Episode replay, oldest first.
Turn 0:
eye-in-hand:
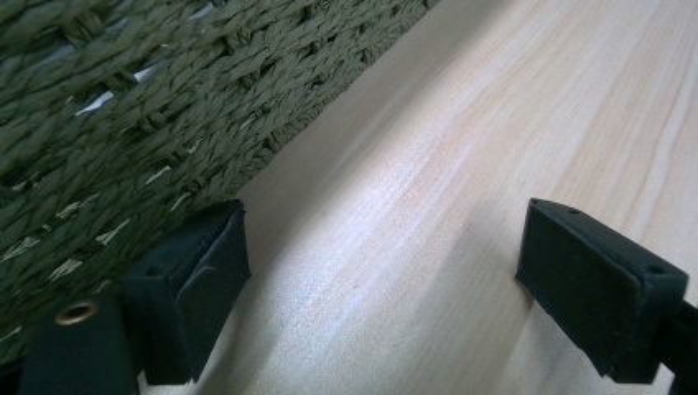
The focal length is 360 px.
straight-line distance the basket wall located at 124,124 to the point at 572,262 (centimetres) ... 10
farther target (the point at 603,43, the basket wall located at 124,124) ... point at 603,43
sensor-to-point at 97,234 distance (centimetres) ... 8
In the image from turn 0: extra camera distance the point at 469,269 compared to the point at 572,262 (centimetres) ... 3
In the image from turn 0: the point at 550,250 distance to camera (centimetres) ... 8
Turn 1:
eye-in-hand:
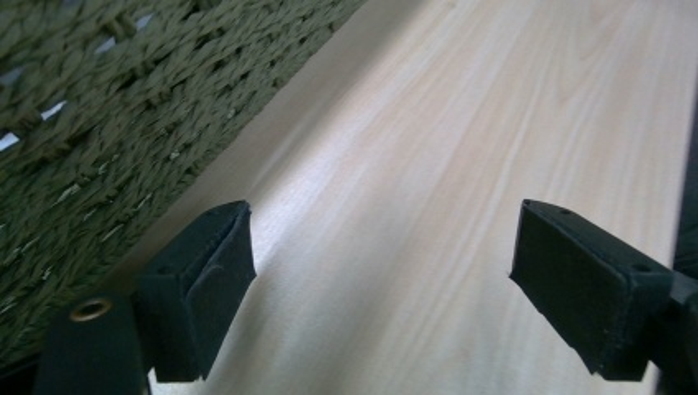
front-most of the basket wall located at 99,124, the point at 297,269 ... basket wall located at 99,124
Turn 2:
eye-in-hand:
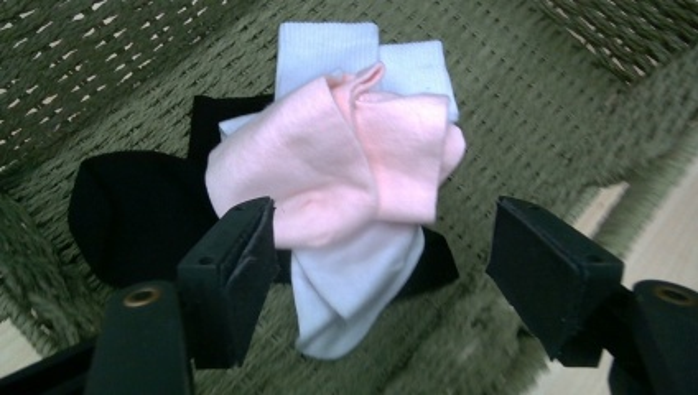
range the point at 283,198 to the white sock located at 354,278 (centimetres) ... 5
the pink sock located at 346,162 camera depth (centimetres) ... 18
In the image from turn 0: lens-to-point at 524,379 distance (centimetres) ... 9
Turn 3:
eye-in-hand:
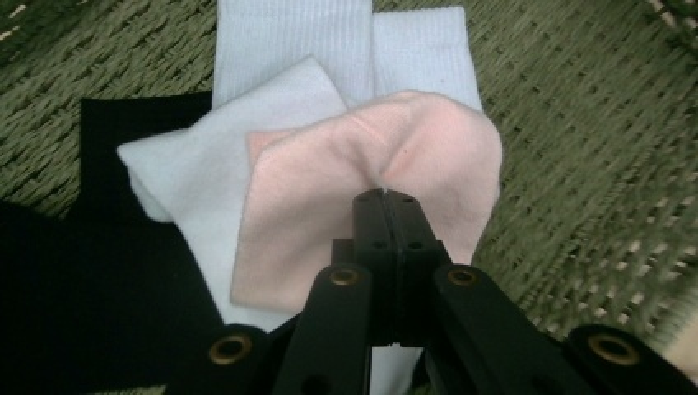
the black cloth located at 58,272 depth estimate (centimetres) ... 13
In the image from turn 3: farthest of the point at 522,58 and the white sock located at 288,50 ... point at 522,58
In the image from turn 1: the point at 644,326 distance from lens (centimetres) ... 6
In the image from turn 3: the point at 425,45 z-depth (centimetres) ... 17
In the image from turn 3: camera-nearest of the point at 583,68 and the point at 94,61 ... point at 94,61
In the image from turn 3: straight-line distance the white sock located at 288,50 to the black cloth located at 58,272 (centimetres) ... 13
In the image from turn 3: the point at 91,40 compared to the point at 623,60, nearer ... point at 91,40
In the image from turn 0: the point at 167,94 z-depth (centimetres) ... 8
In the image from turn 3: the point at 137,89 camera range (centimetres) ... 16
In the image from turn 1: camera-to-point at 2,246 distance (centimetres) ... 8
